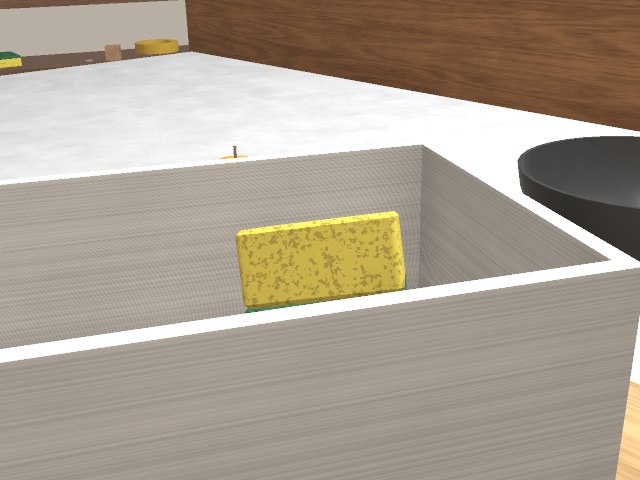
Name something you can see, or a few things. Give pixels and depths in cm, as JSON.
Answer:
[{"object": "sponge", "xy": [320, 261], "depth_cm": 30.9}]

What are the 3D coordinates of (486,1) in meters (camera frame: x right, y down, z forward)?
(0.233, -0.334, 1.077)

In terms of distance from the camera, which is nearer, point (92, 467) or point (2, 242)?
point (92, 467)

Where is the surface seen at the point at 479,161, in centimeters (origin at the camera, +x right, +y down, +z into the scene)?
(17.6, -8.6, 84.6)

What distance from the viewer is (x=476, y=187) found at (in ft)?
1.284

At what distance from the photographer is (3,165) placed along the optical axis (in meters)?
0.873

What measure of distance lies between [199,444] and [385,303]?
0.078 m

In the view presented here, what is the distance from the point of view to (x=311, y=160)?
43.8 cm

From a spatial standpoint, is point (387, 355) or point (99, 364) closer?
point (99, 364)

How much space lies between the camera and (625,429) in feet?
1.277

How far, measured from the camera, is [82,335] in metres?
0.437

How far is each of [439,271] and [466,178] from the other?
71mm

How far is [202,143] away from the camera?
946 millimetres

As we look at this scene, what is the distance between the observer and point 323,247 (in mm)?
309

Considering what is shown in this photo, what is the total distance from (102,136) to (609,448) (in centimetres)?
81.6

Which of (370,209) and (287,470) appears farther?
(370,209)

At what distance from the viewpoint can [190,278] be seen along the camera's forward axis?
0.443m

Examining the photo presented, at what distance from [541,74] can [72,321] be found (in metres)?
0.796
